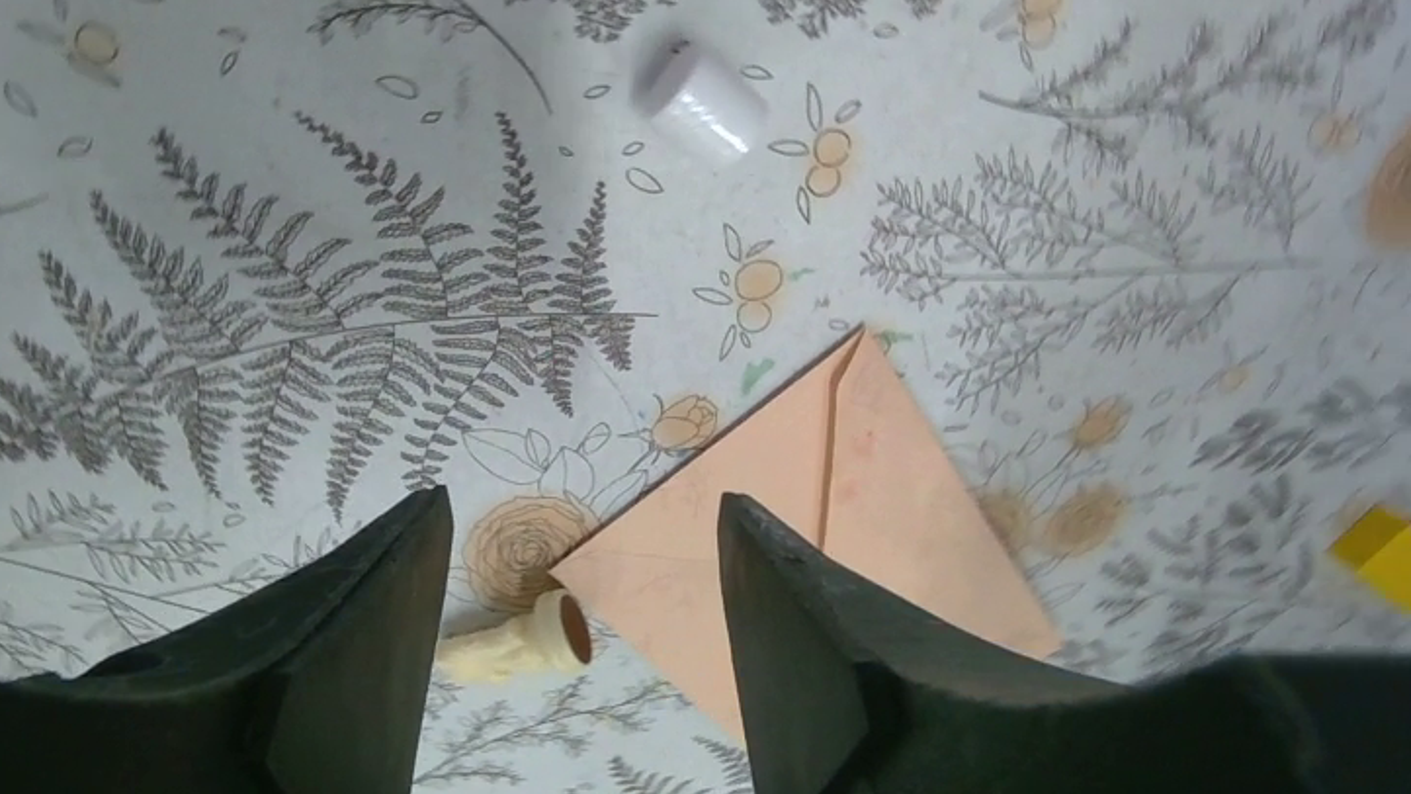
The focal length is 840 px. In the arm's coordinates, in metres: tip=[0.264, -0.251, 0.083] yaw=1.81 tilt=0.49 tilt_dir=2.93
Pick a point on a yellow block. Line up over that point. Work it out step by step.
Yellow block: at (1372, 546)
Spot straight below the gripper: (517, 359)
Offset right in the picture ≈ 0.315 m
Offset up in the picture ≈ -0.097 m
Picture right, in the arm's axes = (cos(yaw), sin(yaw)) = (cos(1.81), sin(1.81)) = (-0.237, 0.972)
Picture up, in the arm's axes = (-sin(yaw), cos(yaw)) = (-0.972, -0.237)
Move = offset right × picture right + offset up × picture up = 0.315 × (-0.237, 0.972) + (-0.097) × (-0.972, -0.237) = (0.020, 0.329) m
Goal = tip + move = (0.264, -0.251) + (0.020, 0.329) = (0.284, 0.078) m
Distance to move = √(0.020² + 0.329²) = 0.330 m
Already lined up (within 0.02 m)? 0.330 ≥ 0.02, so no
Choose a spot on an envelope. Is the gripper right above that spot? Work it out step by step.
Envelope: at (833, 454)
Spot straight below the gripper: (517, 359)
Offset right in the picture ≈ 0.090 m
Offset up in the picture ≈ -0.035 m
Picture right, in the arm's axes = (cos(yaw), sin(yaw)) = (cos(1.81), sin(1.81)) = (-0.237, 0.972)
Picture up, in the arm's axes = (-sin(yaw), cos(yaw)) = (-0.972, -0.237)
Move = offset right × picture right + offset up × picture up = 0.090 × (-0.237, 0.972) + (-0.035) × (-0.972, -0.237) = (0.013, 0.096) m
Goal = tip + move = (0.264, -0.251) + (0.013, 0.096) = (0.277, -0.155) m
Distance to move = √(0.013² + 0.096²) = 0.097 m
Lined up (within 0.02 m)? 0.097 ≥ 0.02, so no
